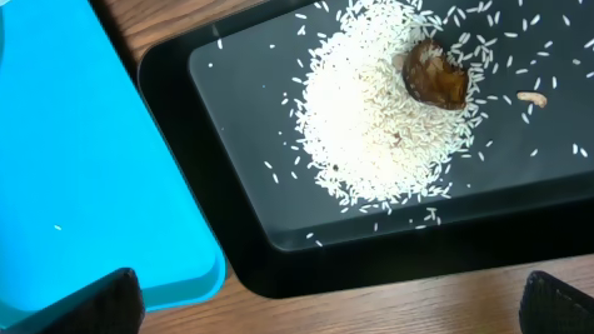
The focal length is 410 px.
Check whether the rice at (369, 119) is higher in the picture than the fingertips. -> yes
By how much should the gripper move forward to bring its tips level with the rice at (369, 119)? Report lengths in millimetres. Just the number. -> 169
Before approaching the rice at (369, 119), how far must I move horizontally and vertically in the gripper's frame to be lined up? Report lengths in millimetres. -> right 25 / down 22
